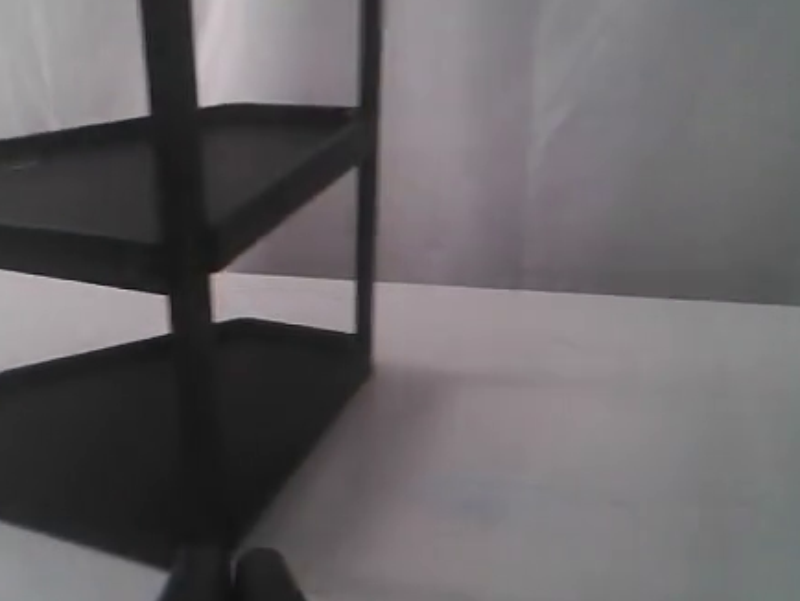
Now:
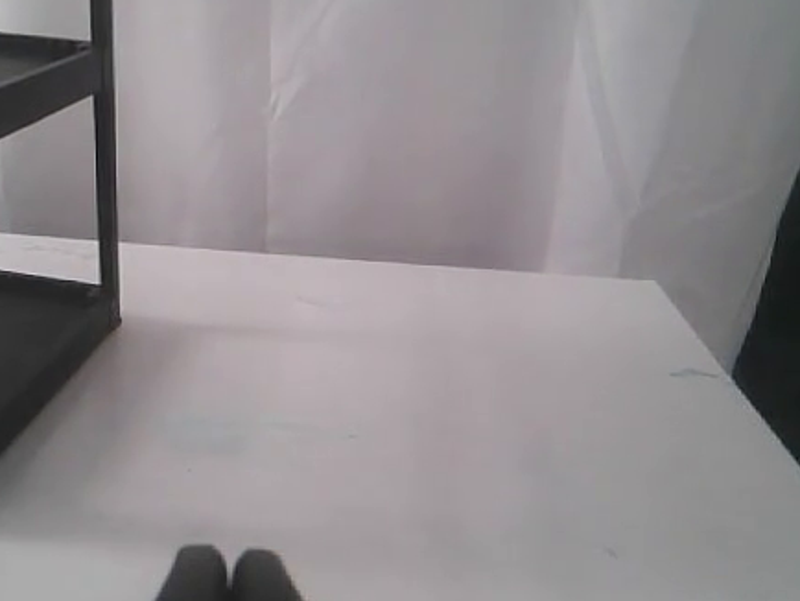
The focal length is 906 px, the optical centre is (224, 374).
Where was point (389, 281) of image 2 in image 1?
[662, 324]
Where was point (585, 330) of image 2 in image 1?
out of view
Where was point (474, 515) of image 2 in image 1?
out of view
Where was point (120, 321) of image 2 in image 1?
[374, 369]
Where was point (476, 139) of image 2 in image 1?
[768, 164]
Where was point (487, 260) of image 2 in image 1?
[777, 293]
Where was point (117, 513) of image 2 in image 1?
[378, 577]
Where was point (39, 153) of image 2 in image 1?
hidden
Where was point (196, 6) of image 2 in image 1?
[456, 43]
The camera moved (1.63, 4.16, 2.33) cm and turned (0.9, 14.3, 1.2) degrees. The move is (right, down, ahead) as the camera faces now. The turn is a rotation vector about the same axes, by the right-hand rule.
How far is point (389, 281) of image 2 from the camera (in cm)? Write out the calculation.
In image 1: (662, 324)
Lens distortion: small
Corrected for the turn = (662, 324) rotated by (-0.9, -14.3, -1.2) degrees = (407, 336)
Shift in y = 336 - 281 = 55 px
Pixels from centre = 336 - 374 = -38 px
Depth = (focal length × move down - pixels from centre × move ahead) / shift = (906 × 4.16 - (-38) × 2.33) / 55 = (3768.96 - (-88.54)) / 55 = 3857.5 / 55 = 70.1 cm
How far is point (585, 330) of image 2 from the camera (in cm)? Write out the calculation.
In image 1: out of view, so can't triangulate
Estimated depth ≈ 63.8 cm
